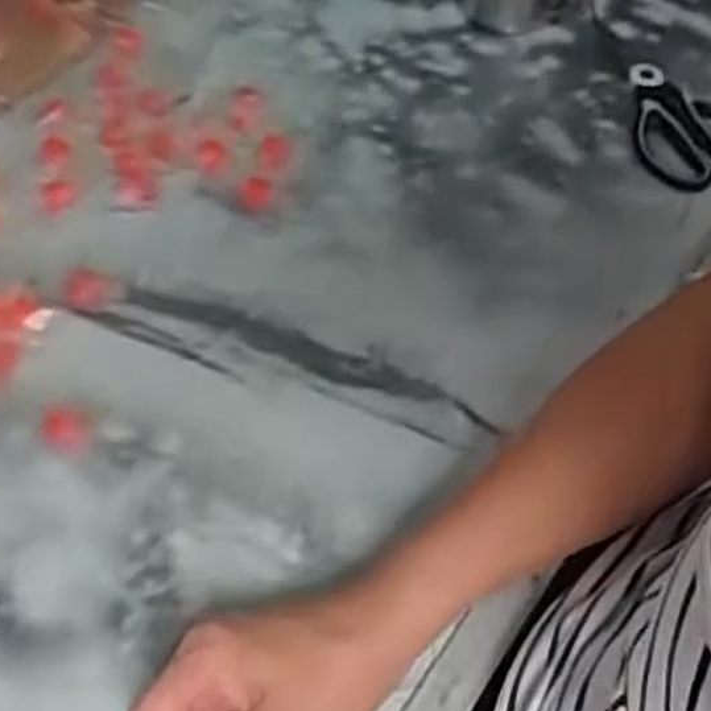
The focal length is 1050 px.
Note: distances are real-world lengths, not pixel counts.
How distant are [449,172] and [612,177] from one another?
0.110 meters

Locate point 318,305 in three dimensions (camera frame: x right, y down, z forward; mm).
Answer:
(-22, -30, 634)

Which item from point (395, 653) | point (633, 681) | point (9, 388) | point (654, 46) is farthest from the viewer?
point (654, 46)

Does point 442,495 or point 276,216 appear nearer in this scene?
point 442,495

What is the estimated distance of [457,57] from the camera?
774 millimetres

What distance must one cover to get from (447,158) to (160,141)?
7.51 inches

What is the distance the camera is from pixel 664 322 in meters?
0.457

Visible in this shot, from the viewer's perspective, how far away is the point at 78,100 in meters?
0.721

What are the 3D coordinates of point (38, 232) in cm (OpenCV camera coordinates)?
(-19.5, -7.6, 65.7)

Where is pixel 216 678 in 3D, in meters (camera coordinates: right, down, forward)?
(-0.054, 0.127, 0.418)

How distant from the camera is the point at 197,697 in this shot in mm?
422

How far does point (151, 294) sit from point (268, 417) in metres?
0.115

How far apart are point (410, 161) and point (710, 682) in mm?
448

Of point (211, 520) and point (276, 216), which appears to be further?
point (276, 216)

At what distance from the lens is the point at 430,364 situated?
595 mm

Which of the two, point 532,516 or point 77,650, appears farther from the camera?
point 77,650

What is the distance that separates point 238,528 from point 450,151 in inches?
12.31

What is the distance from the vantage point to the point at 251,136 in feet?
2.264

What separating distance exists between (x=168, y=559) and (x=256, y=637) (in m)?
0.111

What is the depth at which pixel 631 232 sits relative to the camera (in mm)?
668

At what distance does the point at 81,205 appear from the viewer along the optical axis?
2.193 feet

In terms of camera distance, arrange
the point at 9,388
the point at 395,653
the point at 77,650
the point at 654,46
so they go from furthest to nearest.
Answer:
the point at 654,46 → the point at 9,388 → the point at 77,650 → the point at 395,653

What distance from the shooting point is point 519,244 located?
26.04 inches
